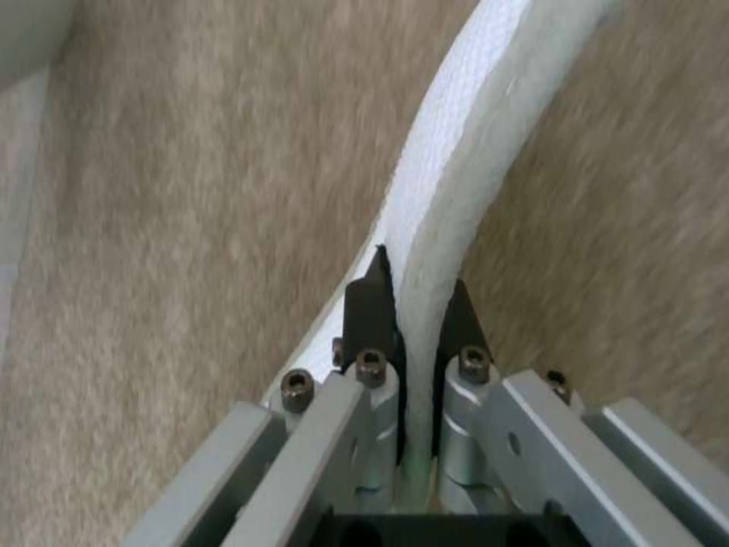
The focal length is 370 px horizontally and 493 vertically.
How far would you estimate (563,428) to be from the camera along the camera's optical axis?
0.066 m

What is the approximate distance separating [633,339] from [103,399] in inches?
12.14

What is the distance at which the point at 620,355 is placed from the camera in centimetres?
12.7

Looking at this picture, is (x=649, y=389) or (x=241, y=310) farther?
(x=241, y=310)

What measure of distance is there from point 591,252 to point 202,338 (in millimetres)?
196

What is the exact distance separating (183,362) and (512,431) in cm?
20.0

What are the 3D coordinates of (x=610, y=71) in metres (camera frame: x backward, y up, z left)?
(-0.132, 0.055, -0.088)

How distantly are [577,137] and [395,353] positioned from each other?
0.096 metres

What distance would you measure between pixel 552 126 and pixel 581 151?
1.3 centimetres

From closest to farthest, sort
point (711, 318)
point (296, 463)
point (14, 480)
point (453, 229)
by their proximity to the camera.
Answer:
point (296, 463) → point (453, 229) → point (711, 318) → point (14, 480)

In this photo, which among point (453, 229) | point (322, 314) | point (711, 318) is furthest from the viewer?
point (322, 314)

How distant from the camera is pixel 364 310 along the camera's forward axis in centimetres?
10.7

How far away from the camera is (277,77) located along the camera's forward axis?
0.676 feet

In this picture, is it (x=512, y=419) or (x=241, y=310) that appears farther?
(x=241, y=310)

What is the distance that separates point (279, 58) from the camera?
20.6 centimetres

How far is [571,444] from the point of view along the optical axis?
0.208 feet

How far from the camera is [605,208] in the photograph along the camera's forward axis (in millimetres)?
130

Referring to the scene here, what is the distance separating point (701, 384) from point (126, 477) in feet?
0.962

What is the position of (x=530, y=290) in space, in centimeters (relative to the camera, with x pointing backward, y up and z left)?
(-14.2, -0.5, -6.3)

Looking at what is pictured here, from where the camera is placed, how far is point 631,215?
127 mm

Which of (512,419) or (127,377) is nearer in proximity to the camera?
(512,419)

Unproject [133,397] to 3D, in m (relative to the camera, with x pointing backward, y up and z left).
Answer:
(-0.240, -0.060, 0.152)

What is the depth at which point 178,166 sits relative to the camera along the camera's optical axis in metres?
0.240
